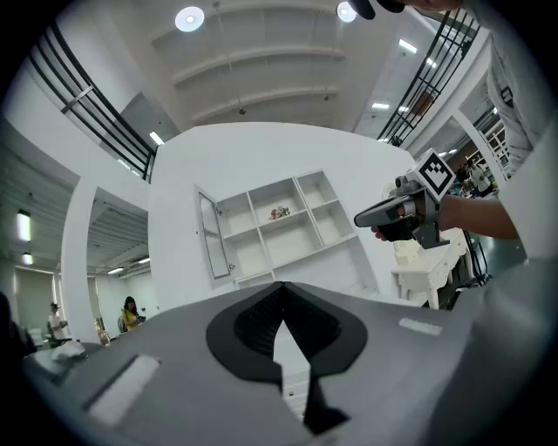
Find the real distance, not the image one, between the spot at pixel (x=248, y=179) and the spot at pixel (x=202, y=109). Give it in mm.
4042 millimetres.
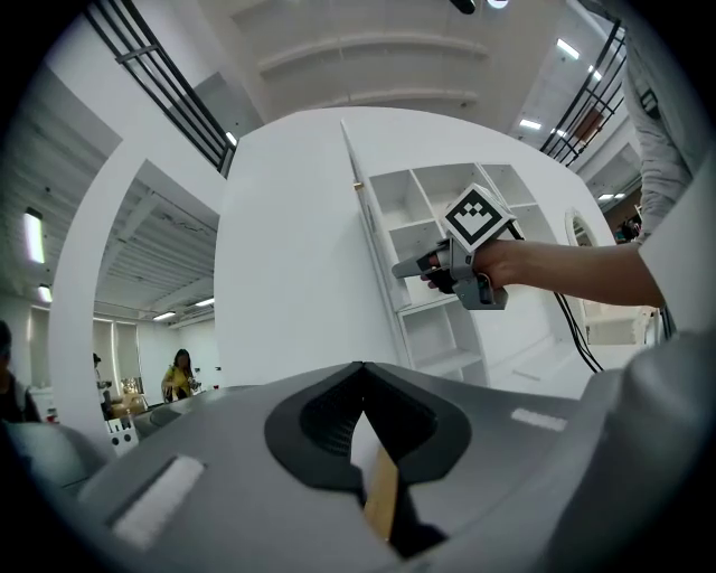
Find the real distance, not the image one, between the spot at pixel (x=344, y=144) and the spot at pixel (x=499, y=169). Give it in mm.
1131 millimetres.
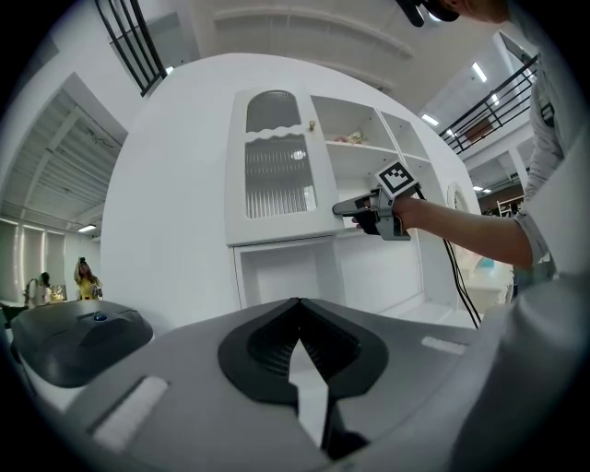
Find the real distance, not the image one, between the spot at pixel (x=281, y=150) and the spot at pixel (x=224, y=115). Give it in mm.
691 millimetres.
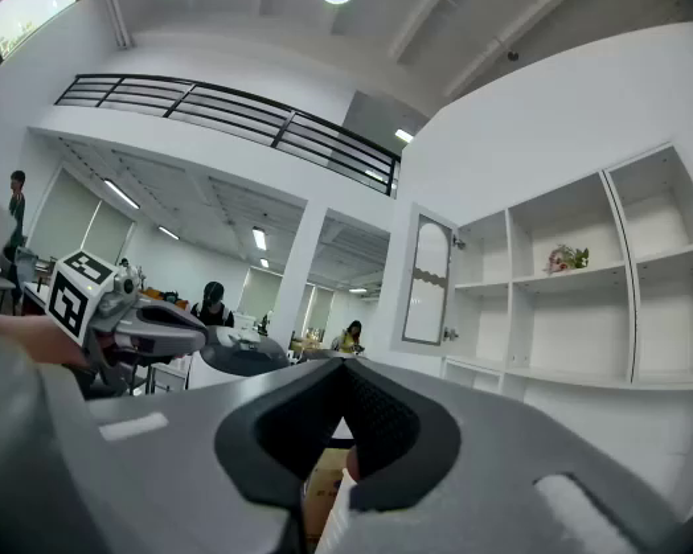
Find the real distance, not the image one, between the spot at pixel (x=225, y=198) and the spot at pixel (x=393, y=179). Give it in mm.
2449 millimetres.
